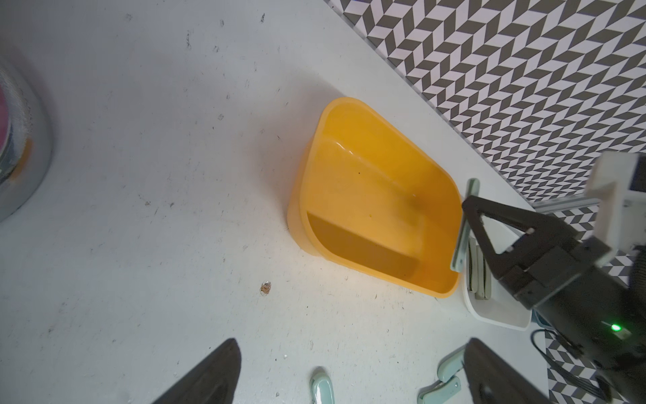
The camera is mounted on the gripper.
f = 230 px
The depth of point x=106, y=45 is nineteen centimetres.
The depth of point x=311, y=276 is twenty-six centimetres.
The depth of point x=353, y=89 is thirty-five centimetres.
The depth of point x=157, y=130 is twenty centimetres.
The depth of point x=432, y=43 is thirty-eight centimetres.
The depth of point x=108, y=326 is sixteen centimetres.
